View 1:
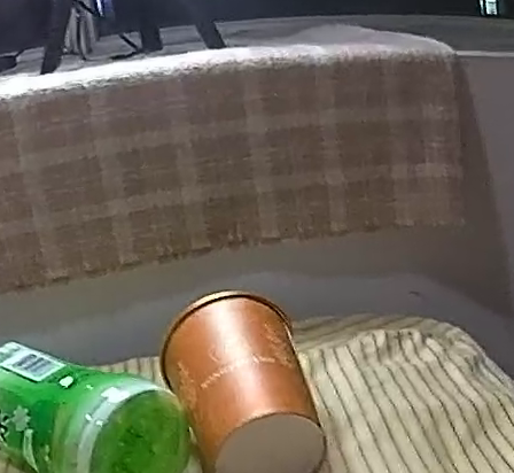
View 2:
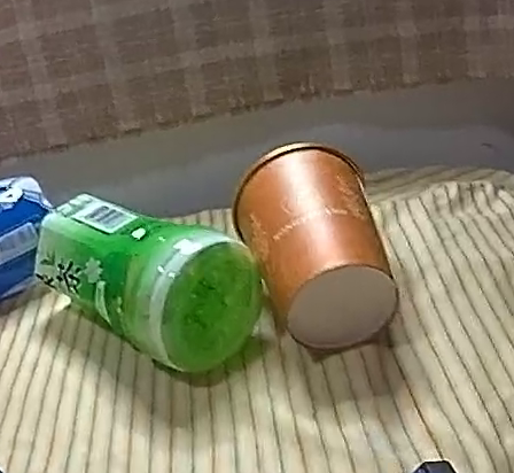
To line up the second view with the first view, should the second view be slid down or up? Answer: Down.
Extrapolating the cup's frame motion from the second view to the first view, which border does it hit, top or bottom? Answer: Bottom.
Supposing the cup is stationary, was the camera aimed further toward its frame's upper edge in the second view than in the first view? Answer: No.
